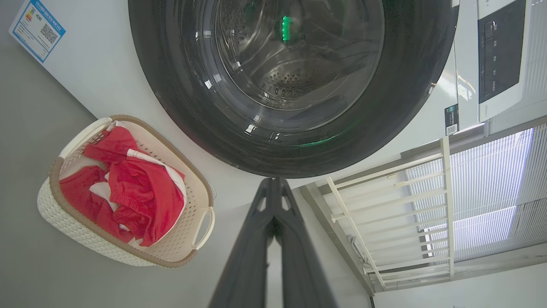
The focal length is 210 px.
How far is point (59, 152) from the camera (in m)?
0.384
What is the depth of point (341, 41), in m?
0.347
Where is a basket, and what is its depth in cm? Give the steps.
Position in the image: (172, 253)
Opposite edges: (94, 250), (171, 144)
Span in pixels = sqrt((171 - 94)^2 + (250 - 144)^2) = 131 px
Physical span: about 23.7 cm
Depth = focal length * physical span / span in pixels = 210 * 23.7 / 131 = 38.0 cm
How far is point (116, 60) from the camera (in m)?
0.378
